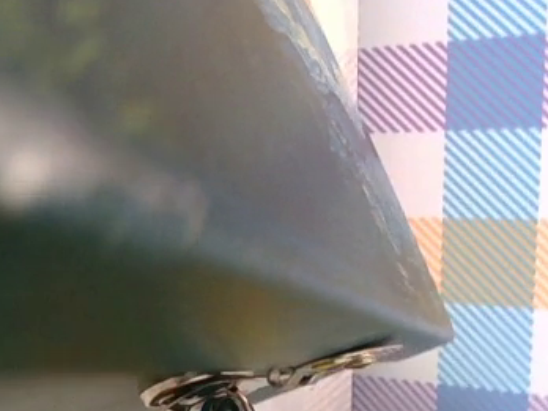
the surface at (531, 214) depth from viewpoint (centimetres):
62.2
the surface at (408, 159) distance from lens (centimetres):
65.7
distance the surface at (459, 351) to the surface at (408, 159) (centimetres):
20.5
sensor-to-surface at (407, 133) distance (centimetres):
65.6
depth reading for the surface at (457, 57) (centimetres):
63.8
range to the surface at (433, 125) (centimetres):
64.8
